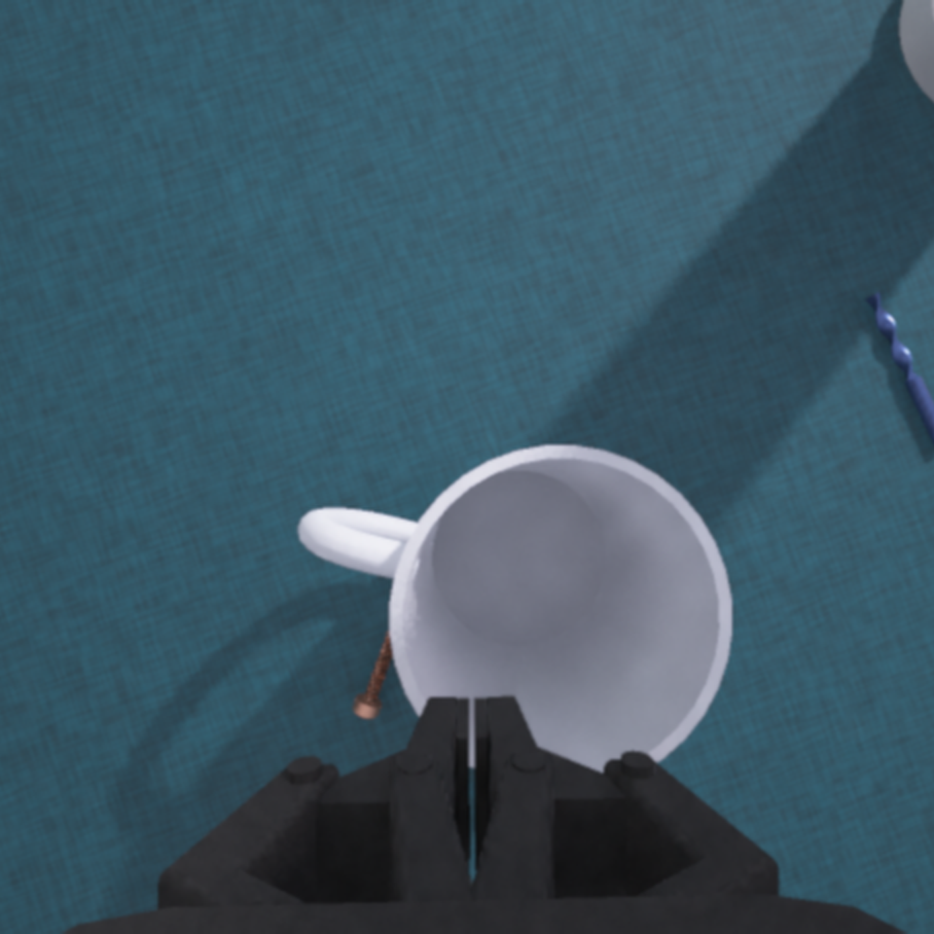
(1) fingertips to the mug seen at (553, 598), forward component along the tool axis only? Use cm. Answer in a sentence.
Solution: Looking down the gripper's axis, the fingertips are behind the mug seen at (553, 598) by 12.8 cm.
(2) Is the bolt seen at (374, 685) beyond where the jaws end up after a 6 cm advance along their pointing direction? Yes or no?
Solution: yes
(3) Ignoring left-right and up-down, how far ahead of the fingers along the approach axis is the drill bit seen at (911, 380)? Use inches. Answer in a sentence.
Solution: The gripper's remaining advance to be level with the drill bit seen at (911, 380) is 5.1 in.
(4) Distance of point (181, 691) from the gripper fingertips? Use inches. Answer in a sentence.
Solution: Point (181, 691) sits 7.2 in from the gripper's fingertips.
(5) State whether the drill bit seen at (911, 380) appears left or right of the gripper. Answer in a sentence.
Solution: Relative to the gripper, the drill bit seen at (911, 380) is on the right.
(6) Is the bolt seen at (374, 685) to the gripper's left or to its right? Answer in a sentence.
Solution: In the photo, the bolt seen at (374, 685) is found to the left of the gripper.
